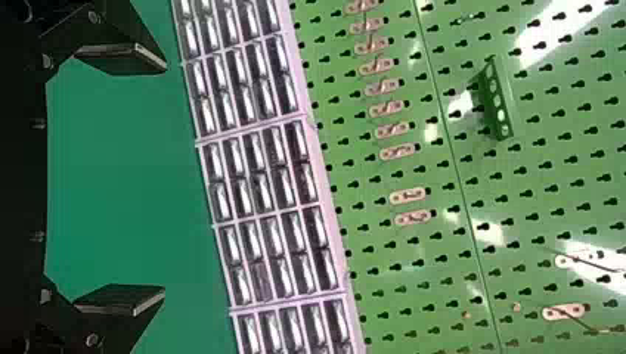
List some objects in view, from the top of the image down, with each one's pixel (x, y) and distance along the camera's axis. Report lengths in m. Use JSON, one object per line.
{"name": "silver metal part", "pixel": [231, 28], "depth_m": 0.614}
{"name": "silver metal part", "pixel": [259, 56], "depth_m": 0.604}
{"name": "silver metal part", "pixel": [239, 64], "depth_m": 0.611}
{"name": "silver metal part", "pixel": [290, 90], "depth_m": 0.591}
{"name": "silver metal part", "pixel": [247, 96], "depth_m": 0.605}
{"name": "green terminal block", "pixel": [498, 99], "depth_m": 0.626}
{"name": "silver metal part", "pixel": [269, 106], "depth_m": 0.595}
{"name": "silver metal part", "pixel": [205, 112], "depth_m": 0.620}
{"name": "silver metal part", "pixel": [229, 114], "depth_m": 0.612}
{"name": "silver metal part", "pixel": [234, 146], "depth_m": 0.608}
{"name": "silver metal part", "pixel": [213, 155], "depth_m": 0.615}
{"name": "silver metal part", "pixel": [250, 229], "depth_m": 0.599}
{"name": "silver metal part", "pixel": [272, 235], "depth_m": 0.591}
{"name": "green perforated board", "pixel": [458, 238], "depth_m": 0.679}
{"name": "silver metal part", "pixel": [298, 244], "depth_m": 0.582}
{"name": "silver metal part", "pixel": [234, 254], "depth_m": 0.601}
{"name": "silver metal part", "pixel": [284, 275], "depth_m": 0.585}
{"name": "silver metal part", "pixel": [332, 280], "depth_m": 0.571}
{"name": "silver metal part", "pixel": [244, 294], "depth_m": 0.595}

